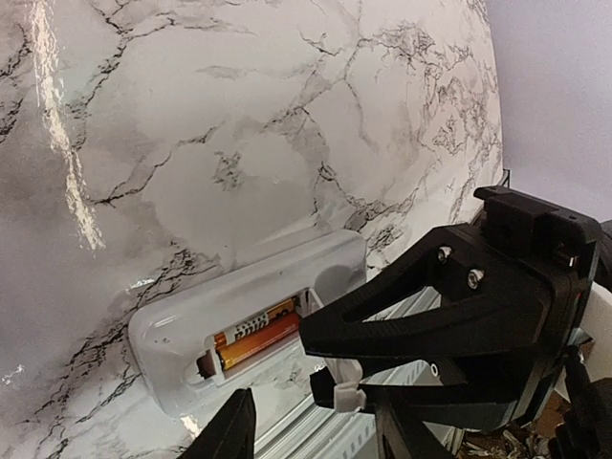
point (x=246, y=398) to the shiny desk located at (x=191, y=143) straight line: 9.2 cm
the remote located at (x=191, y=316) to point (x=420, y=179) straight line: 21.4 cm
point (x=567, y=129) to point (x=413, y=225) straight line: 45.2 cm
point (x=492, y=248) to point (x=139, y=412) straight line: 16.1 cm
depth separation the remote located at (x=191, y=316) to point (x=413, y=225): 15.2 cm
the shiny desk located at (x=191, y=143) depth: 11.5 cm
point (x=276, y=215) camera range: 15.2 cm
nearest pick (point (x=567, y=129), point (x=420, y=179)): point (x=420, y=179)
